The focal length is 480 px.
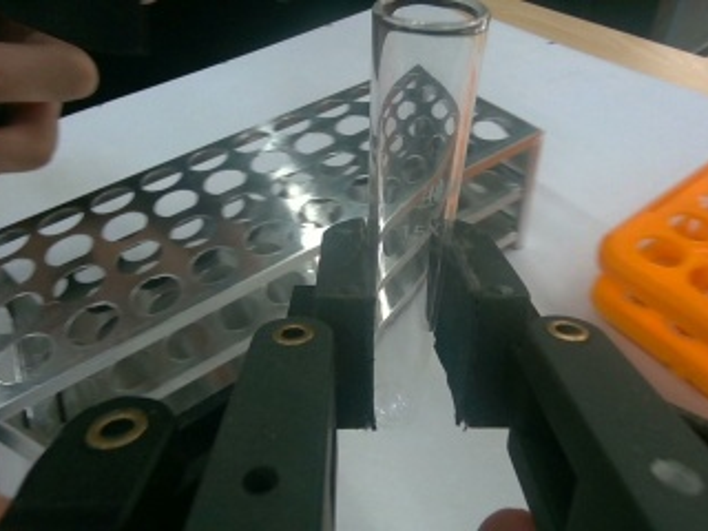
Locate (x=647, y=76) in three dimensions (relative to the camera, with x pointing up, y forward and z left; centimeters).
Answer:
(15.3, 38.0, -23.7)

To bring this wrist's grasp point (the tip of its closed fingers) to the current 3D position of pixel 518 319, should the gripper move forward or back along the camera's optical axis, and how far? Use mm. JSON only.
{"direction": "back", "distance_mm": 37}

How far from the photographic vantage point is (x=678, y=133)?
0.324 metres

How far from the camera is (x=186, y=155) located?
0.238 meters

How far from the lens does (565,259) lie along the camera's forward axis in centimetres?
26.0

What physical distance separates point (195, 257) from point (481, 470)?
14.1 centimetres

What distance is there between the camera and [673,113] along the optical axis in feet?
1.118

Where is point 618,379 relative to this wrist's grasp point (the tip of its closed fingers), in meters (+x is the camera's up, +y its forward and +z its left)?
(-0.008, -0.051, -0.023)

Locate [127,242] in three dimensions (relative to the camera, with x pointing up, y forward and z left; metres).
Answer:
(0.010, 0.199, 0.093)

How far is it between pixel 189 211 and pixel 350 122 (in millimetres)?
91

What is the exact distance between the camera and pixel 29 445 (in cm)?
17.0

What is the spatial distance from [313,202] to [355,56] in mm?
311

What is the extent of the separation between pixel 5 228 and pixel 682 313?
0.928ft

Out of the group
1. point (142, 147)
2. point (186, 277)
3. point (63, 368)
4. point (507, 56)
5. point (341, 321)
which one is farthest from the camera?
point (507, 56)

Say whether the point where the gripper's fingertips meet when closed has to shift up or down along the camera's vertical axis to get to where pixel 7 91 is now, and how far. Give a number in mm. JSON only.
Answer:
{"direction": "up", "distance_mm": 59}

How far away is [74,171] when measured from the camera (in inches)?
14.51

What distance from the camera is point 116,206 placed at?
0.217 metres

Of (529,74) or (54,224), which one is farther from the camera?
(529,74)

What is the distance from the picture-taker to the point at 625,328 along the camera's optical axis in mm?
209

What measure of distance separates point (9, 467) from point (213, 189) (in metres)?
0.152

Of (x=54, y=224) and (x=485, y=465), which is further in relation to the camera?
(x=54, y=224)

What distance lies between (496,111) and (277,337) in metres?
0.200

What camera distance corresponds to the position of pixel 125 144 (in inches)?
15.31

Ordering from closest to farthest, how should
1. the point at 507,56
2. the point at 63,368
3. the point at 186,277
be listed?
1. the point at 63,368
2. the point at 186,277
3. the point at 507,56

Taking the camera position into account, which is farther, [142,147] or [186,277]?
[142,147]

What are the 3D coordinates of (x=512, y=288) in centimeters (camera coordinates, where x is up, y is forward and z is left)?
(-0.4, 7.5, -2.5)

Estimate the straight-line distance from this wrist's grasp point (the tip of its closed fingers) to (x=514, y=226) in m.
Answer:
0.165
